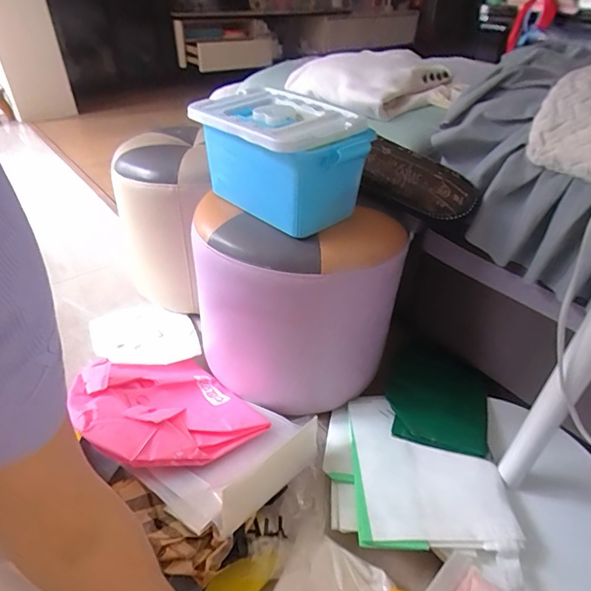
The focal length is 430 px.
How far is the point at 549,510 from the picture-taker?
628 millimetres

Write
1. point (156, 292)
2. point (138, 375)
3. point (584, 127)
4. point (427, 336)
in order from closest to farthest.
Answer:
1. point (584, 127)
2. point (138, 375)
3. point (427, 336)
4. point (156, 292)

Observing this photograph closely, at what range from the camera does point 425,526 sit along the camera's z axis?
0.572 metres

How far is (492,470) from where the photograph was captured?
651 mm

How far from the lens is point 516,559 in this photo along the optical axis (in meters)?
0.550

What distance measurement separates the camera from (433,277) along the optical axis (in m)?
0.827

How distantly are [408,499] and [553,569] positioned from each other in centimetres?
20.5

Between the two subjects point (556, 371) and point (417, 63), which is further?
point (417, 63)

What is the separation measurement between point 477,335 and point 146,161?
2.500 feet

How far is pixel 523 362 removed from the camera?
73.7 centimetres

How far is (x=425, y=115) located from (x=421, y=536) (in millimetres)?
723

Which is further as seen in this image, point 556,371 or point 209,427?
point 209,427

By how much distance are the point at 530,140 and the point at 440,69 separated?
0.402 metres

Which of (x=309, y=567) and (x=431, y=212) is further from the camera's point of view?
(x=431, y=212)

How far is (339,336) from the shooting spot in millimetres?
659

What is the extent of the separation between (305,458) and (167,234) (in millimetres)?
535

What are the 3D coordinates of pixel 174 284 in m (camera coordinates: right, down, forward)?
(-0.277, -0.025, 0.974)

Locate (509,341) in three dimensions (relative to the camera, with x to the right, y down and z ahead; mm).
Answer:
(375, 80, 746)

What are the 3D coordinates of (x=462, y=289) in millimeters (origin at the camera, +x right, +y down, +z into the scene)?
(306, -11, 780)

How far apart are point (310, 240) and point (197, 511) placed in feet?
1.292

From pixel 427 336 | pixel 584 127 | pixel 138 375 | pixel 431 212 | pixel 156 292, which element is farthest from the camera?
pixel 156 292

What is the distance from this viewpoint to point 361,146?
0.566 metres

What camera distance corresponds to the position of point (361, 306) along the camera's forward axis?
64.3 cm
